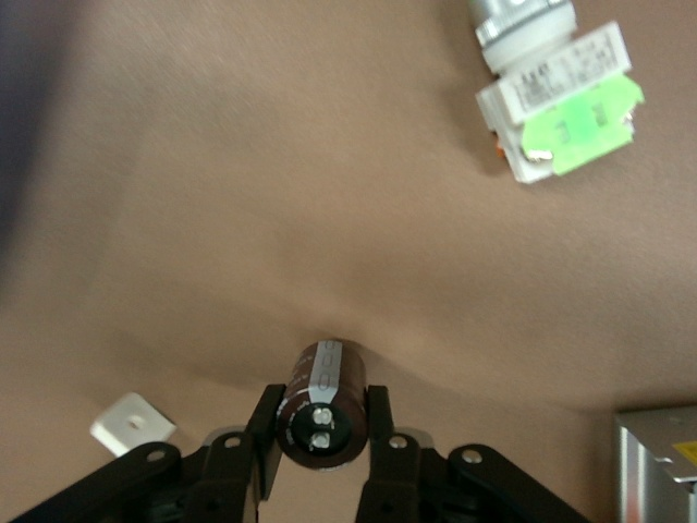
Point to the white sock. Not in view.
Point to a white-and-green connector. 562,113
